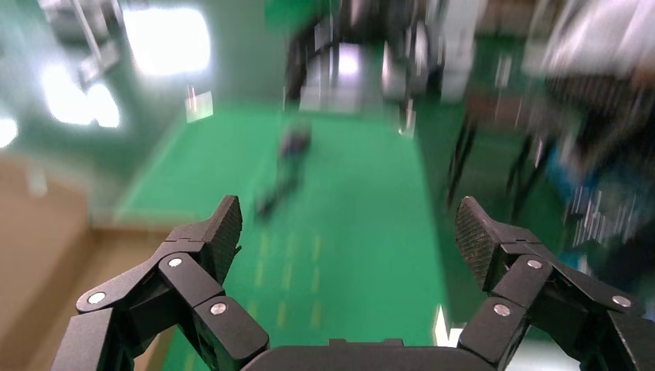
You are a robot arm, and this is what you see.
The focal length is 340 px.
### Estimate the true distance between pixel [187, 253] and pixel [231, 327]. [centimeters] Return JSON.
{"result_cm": 4.3}

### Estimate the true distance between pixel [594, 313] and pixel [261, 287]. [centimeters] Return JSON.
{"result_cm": 37.3}

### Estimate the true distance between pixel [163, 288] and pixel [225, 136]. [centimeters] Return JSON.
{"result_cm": 51.8}

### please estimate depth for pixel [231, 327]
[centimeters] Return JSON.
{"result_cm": 7.9}

